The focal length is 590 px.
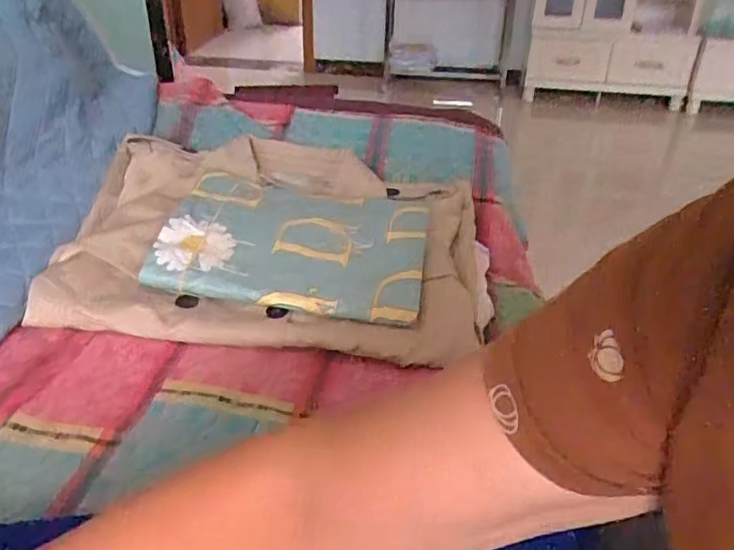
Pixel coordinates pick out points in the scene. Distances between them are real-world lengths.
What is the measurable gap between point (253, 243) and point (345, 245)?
0.10 meters

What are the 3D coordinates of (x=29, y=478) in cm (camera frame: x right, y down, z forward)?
(-25.3, 15.2, 44.4)

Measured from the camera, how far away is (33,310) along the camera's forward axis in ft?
1.90

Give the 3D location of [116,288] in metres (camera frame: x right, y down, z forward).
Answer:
(-0.259, 0.014, 0.613)

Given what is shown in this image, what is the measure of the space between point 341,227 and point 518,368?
0.47 meters

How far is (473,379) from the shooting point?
0.27 m

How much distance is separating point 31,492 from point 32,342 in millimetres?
180

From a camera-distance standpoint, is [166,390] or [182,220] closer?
[166,390]

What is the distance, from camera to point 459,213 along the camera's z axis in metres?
0.79

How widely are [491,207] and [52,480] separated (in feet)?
2.03

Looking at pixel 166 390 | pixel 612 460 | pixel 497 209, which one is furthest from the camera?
pixel 497 209

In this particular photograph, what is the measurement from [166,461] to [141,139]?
0.48 m

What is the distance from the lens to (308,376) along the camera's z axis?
57.2 centimetres

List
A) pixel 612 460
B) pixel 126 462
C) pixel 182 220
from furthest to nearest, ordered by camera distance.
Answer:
pixel 182 220 > pixel 126 462 > pixel 612 460

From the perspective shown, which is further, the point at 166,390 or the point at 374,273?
the point at 374,273

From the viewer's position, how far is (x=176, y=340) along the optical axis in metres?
0.58

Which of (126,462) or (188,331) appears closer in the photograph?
(126,462)

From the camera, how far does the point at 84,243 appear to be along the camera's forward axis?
0.62 metres

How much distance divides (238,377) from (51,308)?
0.20m

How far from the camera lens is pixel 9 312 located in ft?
1.88

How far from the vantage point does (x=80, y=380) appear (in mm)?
549

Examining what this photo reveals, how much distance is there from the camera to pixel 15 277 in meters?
0.59

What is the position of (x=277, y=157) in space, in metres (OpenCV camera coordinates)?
(-0.125, -0.165, 0.831)
